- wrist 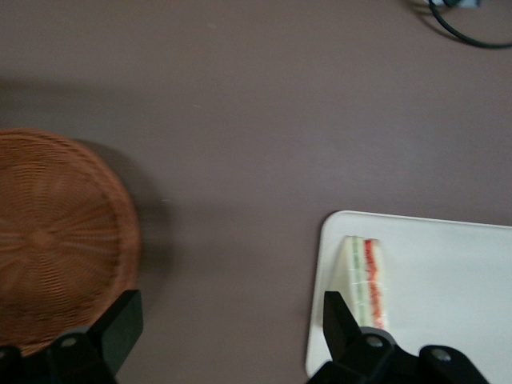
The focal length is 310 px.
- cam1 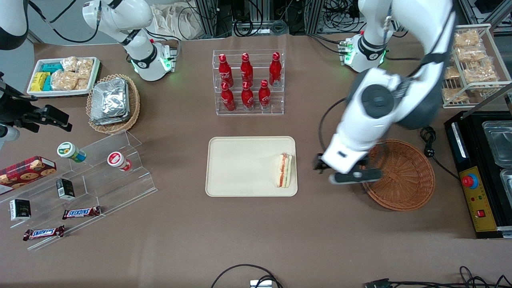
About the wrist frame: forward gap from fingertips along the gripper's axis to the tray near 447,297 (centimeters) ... 27
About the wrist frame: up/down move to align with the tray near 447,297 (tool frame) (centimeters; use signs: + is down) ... 15
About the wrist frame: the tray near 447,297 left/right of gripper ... right
